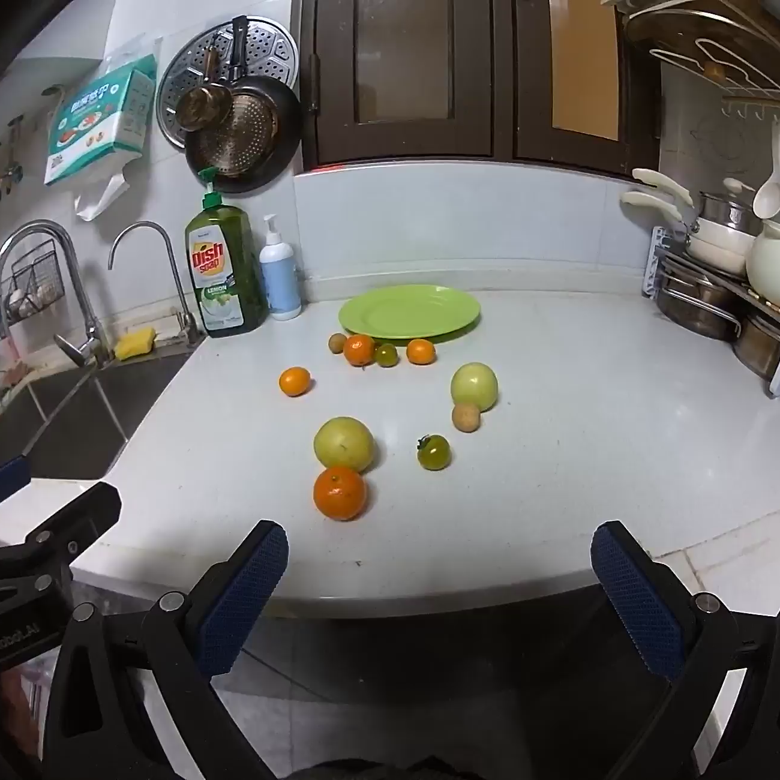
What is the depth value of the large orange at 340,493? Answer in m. 0.263 metres
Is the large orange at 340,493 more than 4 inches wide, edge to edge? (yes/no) No
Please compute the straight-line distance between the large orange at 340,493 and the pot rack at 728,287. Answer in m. 0.669 metres
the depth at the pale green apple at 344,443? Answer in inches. 11.6 inches
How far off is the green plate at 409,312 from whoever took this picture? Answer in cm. 59.6 centimetres
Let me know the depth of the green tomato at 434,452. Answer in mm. 313 millimetres
